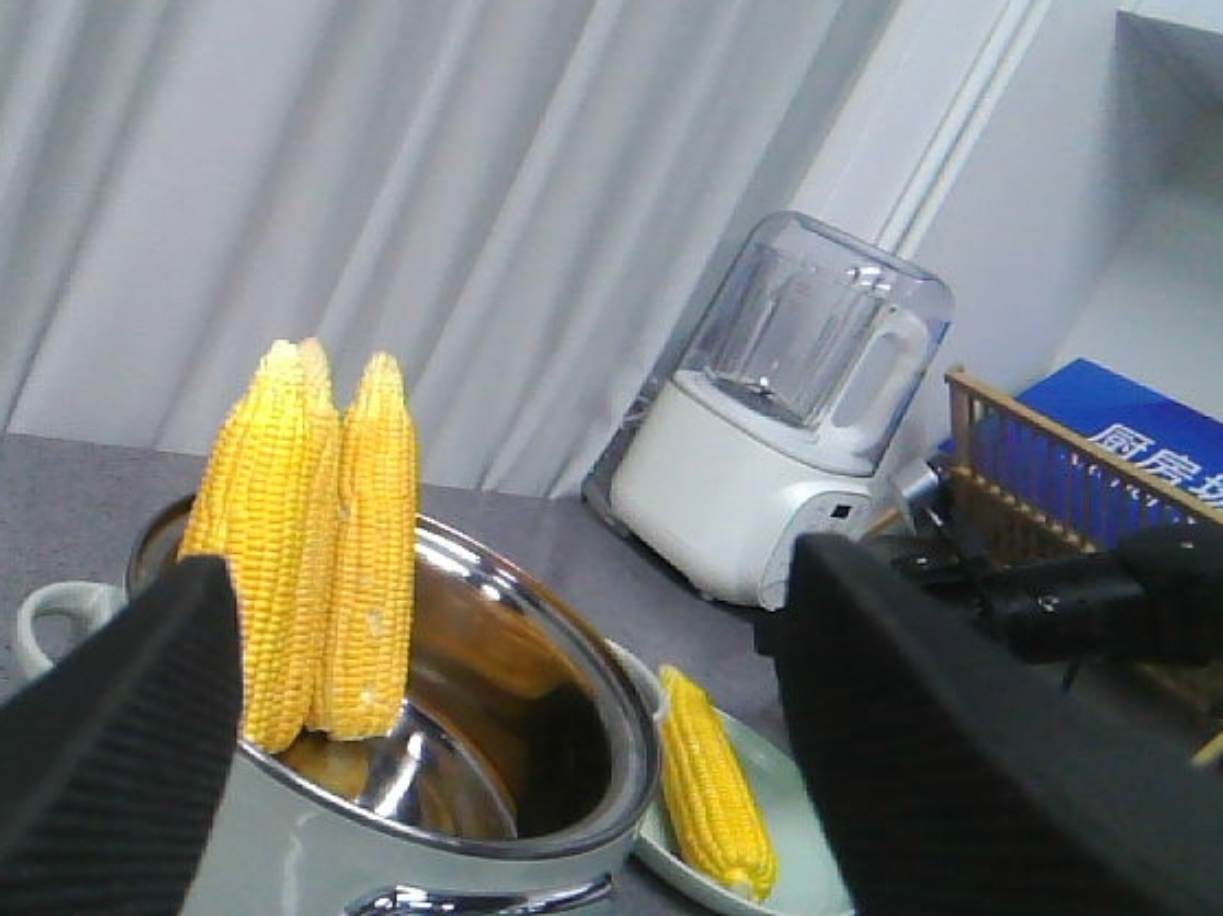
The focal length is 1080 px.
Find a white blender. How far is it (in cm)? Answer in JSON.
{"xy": [757, 450], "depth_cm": 99.4}
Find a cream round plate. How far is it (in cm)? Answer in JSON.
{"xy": [785, 805], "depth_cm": 72.9}
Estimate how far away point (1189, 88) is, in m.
1.399
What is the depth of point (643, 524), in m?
1.048
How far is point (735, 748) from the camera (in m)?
0.749
